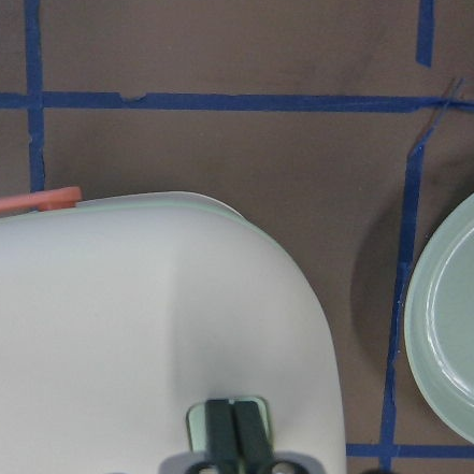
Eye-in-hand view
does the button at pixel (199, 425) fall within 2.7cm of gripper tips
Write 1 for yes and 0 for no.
1

